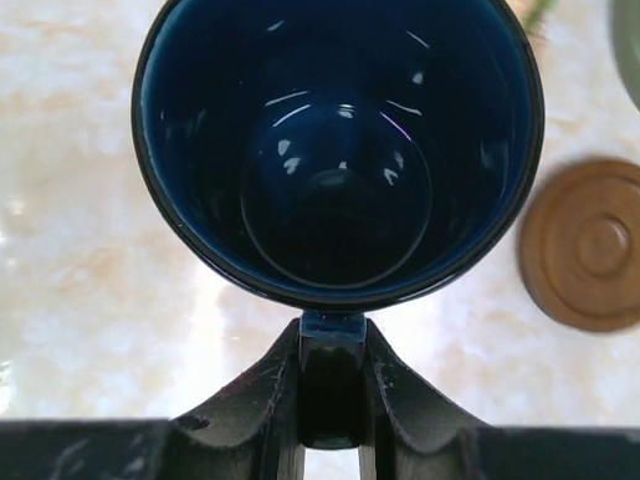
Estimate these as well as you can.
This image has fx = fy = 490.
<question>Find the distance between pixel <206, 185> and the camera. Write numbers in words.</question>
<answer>one hundred thirty-six millimetres</answer>
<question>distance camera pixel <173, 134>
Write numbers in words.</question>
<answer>one hundred nineteen millimetres</answer>
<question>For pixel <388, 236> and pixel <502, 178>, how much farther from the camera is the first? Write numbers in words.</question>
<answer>forty-three millimetres</answer>
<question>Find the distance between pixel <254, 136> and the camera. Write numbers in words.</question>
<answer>one hundred fifty-five millimetres</answer>
